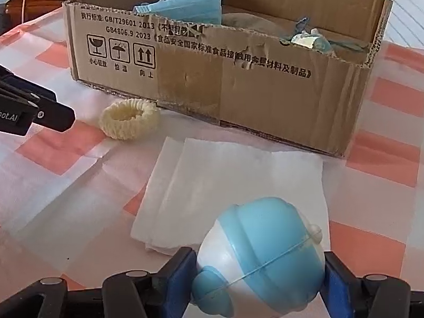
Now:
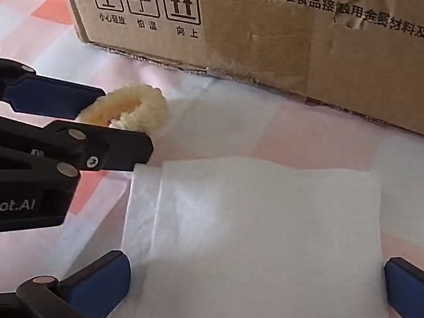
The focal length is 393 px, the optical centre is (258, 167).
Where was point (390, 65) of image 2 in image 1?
[269, 93]
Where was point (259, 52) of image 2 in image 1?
[190, 88]
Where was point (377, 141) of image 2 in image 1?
[266, 148]
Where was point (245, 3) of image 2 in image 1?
[182, 54]
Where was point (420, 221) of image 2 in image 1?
[289, 192]
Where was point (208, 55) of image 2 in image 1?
[158, 90]
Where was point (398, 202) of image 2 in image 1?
[275, 181]
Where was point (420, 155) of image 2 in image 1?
[296, 157]
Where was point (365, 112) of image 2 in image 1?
[258, 129]
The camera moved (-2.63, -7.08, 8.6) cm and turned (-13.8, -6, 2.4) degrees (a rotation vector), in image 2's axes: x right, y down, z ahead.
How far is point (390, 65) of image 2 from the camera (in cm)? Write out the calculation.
In image 1: (269, 93)
Lens distortion: too large to triangulate
Depth by eye ≈ 16.2 cm
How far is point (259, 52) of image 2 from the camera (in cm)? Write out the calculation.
In image 1: (190, 88)
Lens distortion: small
With the camera's turn undone = (190, 88) rotated by (13.8, 6, -2.4) degrees = (223, -13)
Disparity in y = -13 - 52 = -65 px
Pixels from centre = -13 - 167 = -180 px
Depth = (focal length × move down - pixels from centre × move ahead) / disparity = (393 × (-7.08) - (-180) × 8.6) / (-65) = (-2782.44 - (-1548)) / (-65) = -1234.44 / (-65) = 19.0 cm
